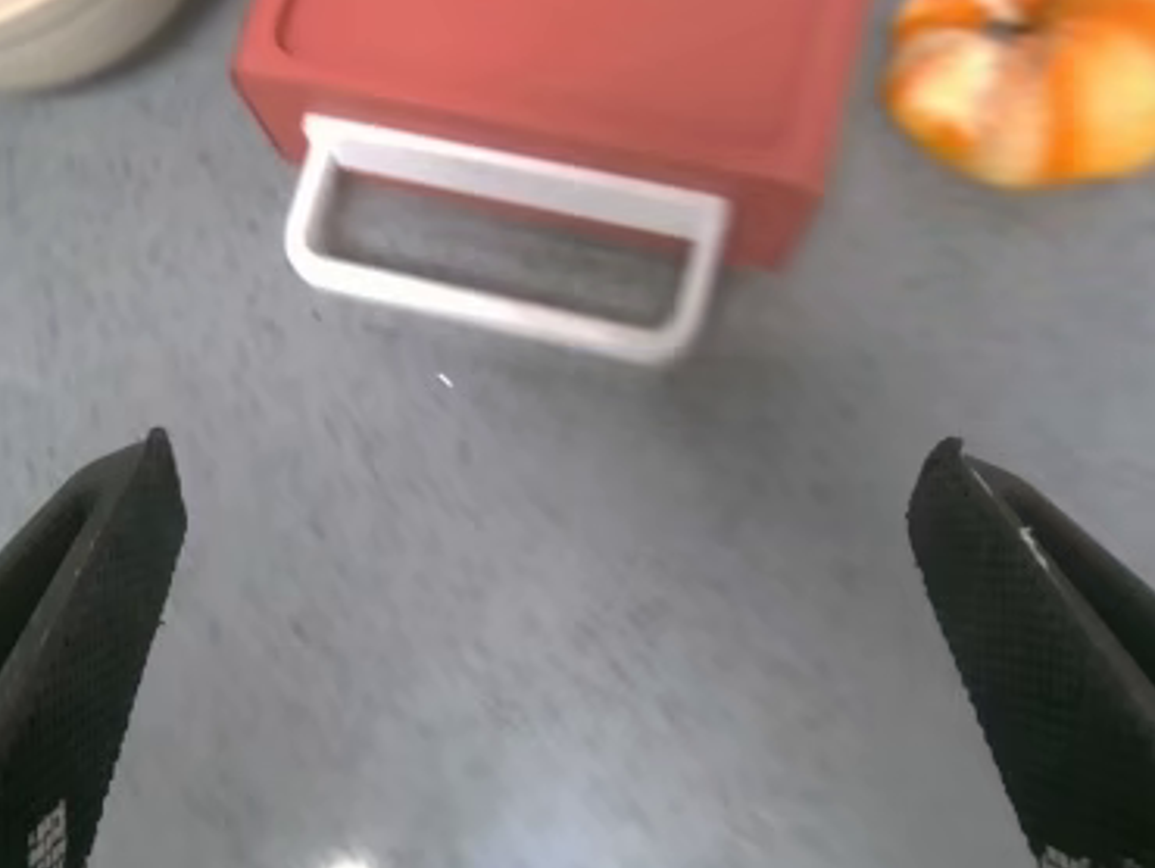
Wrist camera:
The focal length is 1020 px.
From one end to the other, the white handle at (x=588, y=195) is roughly 15 centimeters.
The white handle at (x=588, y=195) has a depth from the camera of 35 centimeters.
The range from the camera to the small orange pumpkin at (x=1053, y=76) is 34 centimeters.
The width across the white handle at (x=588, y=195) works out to 6 centimeters.
